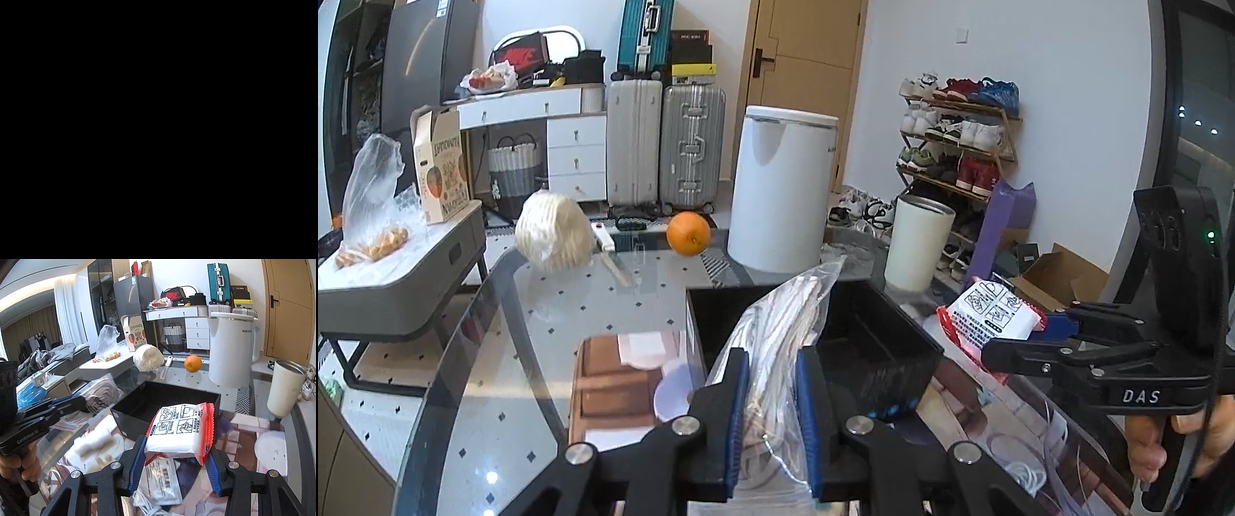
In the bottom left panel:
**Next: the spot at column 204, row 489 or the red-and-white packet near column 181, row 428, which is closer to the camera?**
Going with the red-and-white packet near column 181, row 428.

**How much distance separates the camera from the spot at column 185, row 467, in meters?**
Depth: 0.200 m.

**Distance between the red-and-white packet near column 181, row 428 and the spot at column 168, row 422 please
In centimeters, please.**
Roughly 1.5 cm in a straight line.

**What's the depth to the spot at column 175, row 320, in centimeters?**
215.2 cm from the camera.

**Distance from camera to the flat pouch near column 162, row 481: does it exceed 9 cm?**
yep

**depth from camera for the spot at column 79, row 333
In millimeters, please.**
Maybe 3077 mm.

